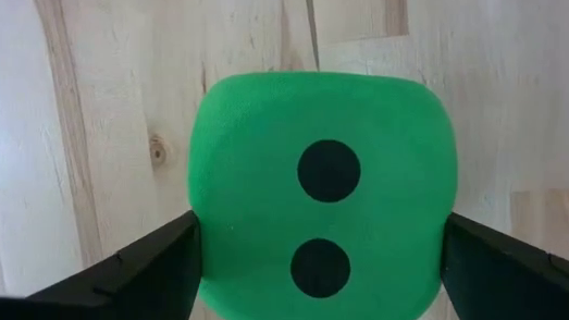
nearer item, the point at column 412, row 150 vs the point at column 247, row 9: the point at column 412, row 150
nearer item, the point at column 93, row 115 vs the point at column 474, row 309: the point at column 474, row 309
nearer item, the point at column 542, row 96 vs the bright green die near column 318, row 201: the bright green die near column 318, row 201
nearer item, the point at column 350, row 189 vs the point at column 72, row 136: the point at column 350, row 189
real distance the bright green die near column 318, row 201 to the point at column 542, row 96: 140 millimetres
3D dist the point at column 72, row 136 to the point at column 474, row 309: 184 millimetres
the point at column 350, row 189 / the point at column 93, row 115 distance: 142 millimetres
